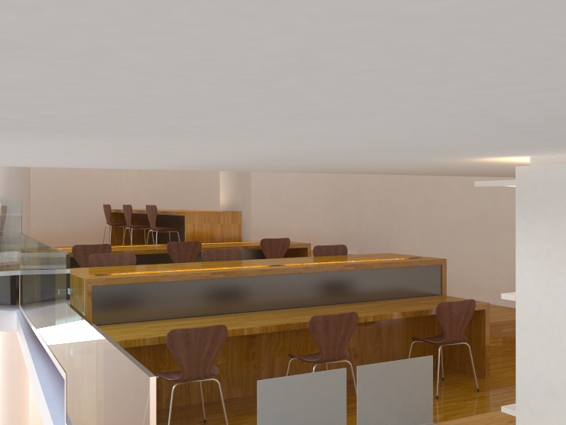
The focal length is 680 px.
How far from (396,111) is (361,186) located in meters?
8.42

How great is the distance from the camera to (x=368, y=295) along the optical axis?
559cm

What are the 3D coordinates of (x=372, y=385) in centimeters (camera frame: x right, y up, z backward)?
(41, -80, -317)

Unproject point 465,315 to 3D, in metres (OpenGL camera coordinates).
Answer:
(1.34, -0.76, -5.10)

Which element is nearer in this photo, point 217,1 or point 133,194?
point 217,1

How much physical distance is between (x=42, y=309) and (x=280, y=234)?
608cm

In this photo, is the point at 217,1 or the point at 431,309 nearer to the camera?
the point at 217,1

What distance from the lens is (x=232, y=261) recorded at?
5735 mm

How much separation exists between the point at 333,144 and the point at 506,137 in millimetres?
364

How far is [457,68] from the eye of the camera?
65 centimetres

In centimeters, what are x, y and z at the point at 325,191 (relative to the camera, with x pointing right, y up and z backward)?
(62, 31, -1007)

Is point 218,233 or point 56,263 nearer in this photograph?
point 56,263

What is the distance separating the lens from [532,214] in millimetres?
1916

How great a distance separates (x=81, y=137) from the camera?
1315 mm

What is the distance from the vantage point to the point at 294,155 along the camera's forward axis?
73.5 inches

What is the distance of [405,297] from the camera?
5799 mm

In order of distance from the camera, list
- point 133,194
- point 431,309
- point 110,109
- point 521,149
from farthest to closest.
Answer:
point 133,194 → point 431,309 → point 521,149 → point 110,109

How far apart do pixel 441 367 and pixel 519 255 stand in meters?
3.71

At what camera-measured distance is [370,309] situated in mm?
5150

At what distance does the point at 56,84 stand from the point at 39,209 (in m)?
10.7

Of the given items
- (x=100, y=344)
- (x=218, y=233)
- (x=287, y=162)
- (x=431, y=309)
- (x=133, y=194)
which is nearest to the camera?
(x=287, y=162)

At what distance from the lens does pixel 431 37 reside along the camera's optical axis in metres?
0.52

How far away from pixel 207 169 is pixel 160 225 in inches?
331
